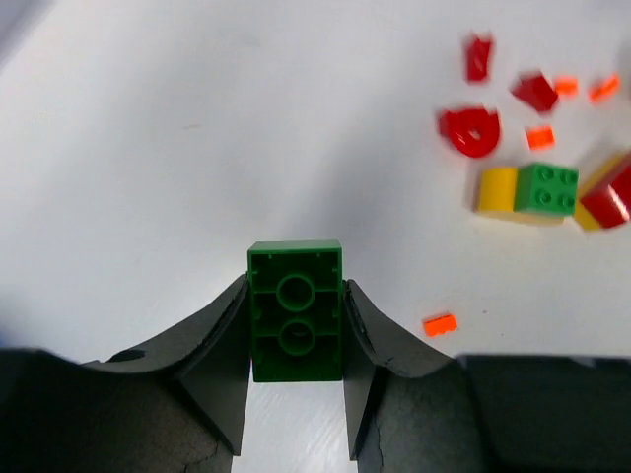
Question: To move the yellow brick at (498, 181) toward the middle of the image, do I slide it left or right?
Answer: left

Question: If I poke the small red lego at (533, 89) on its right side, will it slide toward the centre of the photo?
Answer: yes

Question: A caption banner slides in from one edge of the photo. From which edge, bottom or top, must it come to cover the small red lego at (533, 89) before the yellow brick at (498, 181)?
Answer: top

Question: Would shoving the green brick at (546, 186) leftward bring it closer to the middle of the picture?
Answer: yes

